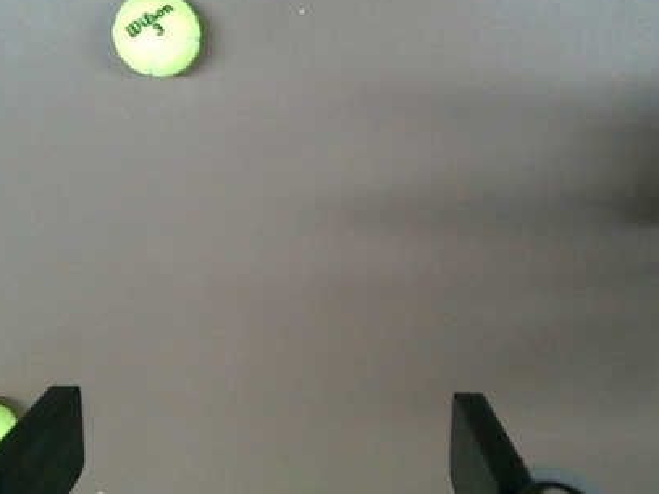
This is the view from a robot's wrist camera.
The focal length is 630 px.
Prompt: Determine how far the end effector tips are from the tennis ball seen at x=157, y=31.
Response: It's 38.8 cm.

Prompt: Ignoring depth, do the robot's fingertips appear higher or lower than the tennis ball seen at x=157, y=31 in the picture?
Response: In the picture, the robot's fingertips appear lower than the tennis ball seen at x=157, y=31.

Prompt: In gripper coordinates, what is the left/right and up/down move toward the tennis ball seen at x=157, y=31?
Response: The gripper should go 10.7 cm left and 15.8 cm up.

